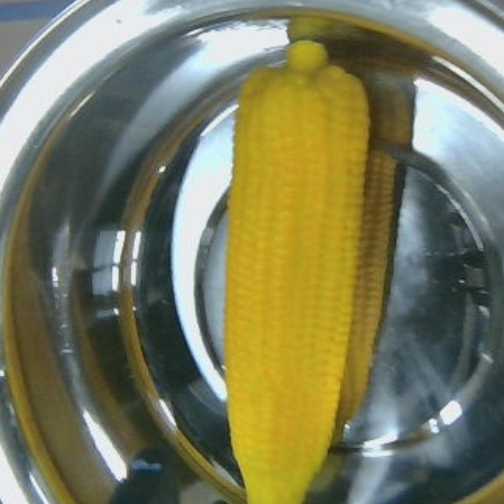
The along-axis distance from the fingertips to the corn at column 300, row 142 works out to 9.7 cm.
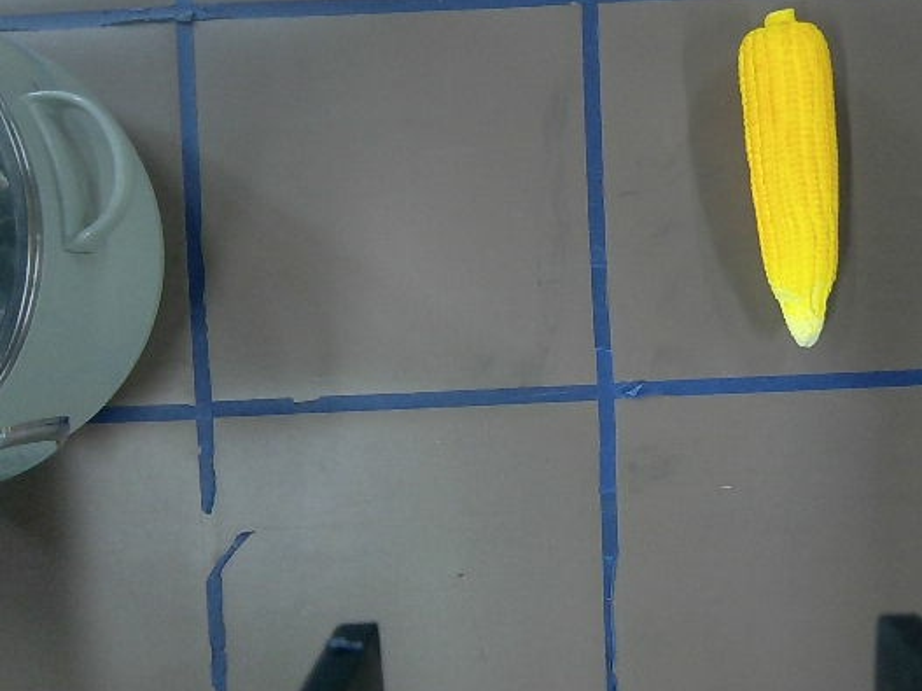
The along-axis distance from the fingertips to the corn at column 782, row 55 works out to 30.3 cm.
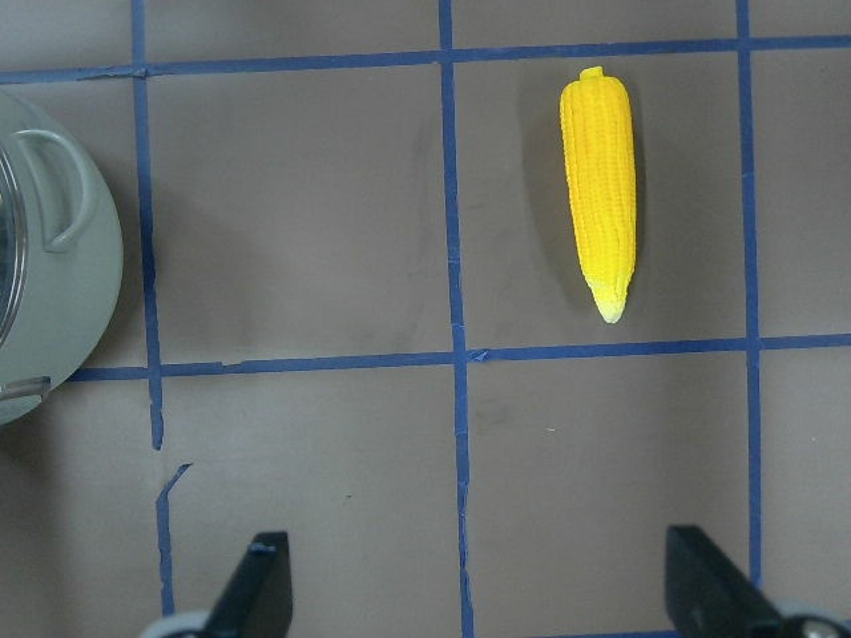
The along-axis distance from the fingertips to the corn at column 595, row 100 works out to 30.3 cm.
